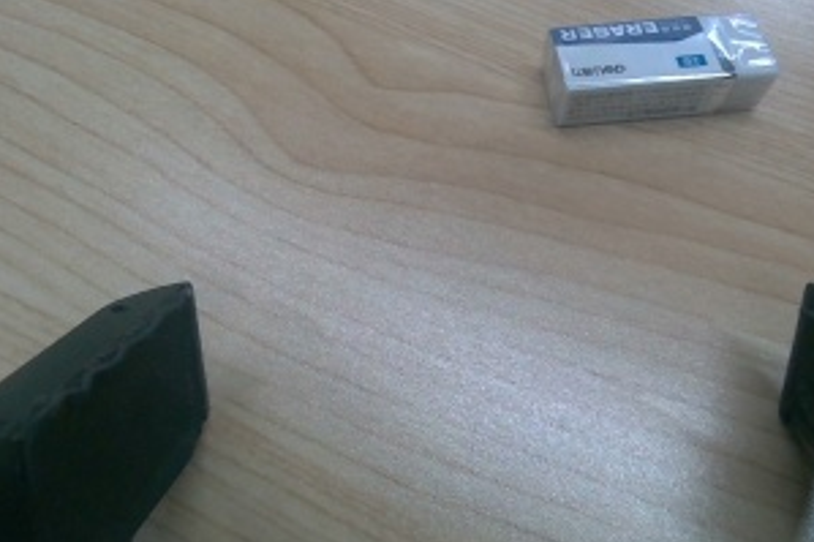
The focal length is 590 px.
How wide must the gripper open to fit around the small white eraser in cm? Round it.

~2cm

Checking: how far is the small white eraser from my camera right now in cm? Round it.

~11cm

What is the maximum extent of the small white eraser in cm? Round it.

~4cm

